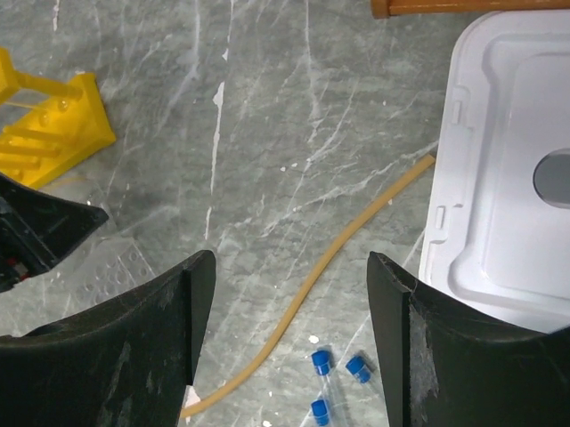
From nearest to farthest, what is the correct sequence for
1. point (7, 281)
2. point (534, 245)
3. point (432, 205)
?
1. point (534, 245)
2. point (432, 205)
3. point (7, 281)

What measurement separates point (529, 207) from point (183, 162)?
289mm

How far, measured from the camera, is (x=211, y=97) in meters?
0.35

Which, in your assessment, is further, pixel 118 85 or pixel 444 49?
pixel 118 85

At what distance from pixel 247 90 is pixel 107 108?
0.17m

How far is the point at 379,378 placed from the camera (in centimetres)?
30.0

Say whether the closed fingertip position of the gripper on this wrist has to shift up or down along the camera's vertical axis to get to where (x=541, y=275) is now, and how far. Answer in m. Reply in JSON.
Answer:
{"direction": "down", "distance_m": 0.022}

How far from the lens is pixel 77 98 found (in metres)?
0.40

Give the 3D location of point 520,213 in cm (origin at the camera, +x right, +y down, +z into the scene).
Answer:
(15.3, 0.0, 24.2)

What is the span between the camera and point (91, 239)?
0.42m

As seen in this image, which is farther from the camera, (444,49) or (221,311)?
(221,311)

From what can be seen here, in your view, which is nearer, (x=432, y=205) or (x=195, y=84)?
(x=432, y=205)

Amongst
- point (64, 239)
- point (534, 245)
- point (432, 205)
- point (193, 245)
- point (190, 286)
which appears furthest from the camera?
point (193, 245)

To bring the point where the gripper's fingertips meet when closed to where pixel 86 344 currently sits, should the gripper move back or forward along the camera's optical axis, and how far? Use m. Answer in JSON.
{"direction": "back", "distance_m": 0.083}

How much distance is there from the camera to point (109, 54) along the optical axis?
0.40 m

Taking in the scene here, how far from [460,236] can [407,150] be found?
0.07 m

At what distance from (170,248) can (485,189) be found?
28.1cm

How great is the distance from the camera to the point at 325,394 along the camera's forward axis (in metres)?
0.32

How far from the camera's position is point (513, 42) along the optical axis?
24.0 centimetres

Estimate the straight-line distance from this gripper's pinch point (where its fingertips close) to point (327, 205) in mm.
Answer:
169

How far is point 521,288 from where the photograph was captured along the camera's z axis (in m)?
0.24

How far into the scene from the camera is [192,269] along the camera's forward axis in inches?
4.87

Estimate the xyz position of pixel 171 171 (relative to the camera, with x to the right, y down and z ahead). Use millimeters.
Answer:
(-108, -41, 376)

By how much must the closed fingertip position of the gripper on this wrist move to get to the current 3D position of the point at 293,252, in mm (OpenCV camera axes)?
(5, 15, 178)

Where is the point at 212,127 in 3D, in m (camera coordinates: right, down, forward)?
(-0.066, -0.078, 0.355)

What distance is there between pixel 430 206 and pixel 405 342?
19.9 cm

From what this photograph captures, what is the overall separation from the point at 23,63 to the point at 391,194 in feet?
1.46
